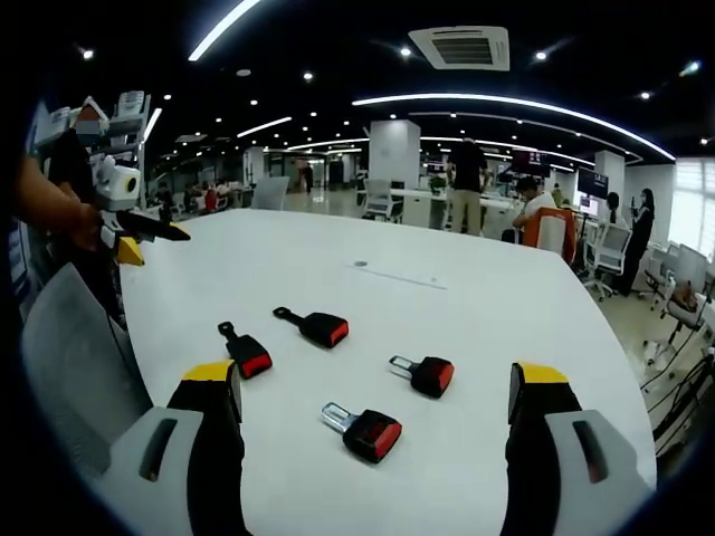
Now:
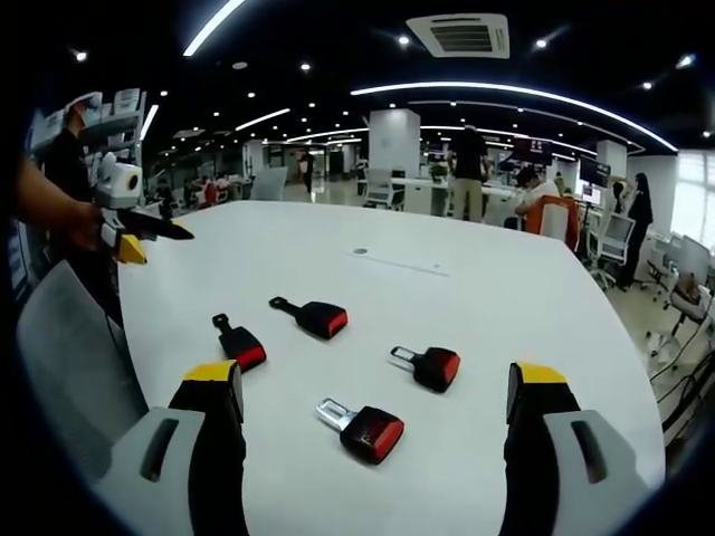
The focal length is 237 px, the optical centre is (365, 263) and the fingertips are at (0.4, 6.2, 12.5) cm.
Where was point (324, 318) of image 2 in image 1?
[326, 328]
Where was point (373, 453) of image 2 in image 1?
[373, 453]
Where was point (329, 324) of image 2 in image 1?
[331, 334]
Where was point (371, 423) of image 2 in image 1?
[371, 425]
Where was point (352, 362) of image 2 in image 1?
[353, 369]
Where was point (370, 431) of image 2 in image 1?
[370, 432]
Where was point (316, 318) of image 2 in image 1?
[319, 328]
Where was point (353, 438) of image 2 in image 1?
[355, 438]
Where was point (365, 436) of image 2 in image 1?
[366, 436]
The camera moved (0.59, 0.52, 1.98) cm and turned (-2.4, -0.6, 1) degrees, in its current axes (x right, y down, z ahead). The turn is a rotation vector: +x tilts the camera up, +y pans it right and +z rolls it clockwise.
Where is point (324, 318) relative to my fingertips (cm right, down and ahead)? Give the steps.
Match in image 1: (326, 328)
Lens distortion: small
Without the rotation = (326, 328) rotated by (2.4, 0.6, -1) degrees = (330, 318)
Shift in x = 330 - 324 = 6 px, too small to triangulate
Depth ≈ 33.5 cm
Right of the camera ≈ -5.9 cm
Down from the camera ≈ 8.1 cm
From the fingertips = (right, down, depth) - fingertips = (-5.9, 8.1, 33.5) - (0.4, 6.2, 12.5) = (-6.3, 1.9, 21.0) cm
Is that point where the fingertips would close? no
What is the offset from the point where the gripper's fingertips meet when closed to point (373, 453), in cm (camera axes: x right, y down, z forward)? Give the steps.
Match in image 1: (373, 453)
Lens distortion: too large to triangulate
Depth ≈ 15.4 cm
Right of the camera ≈ 0.7 cm
Down from the camera ≈ 16.4 cm
From the fingertips = (right, down, depth) - fingertips = (0.7, 16.4, 15.4) - (0.4, 6.2, 12.5) = (0.3, 10.2, 2.9) cm
Is that point where the fingertips would close? no
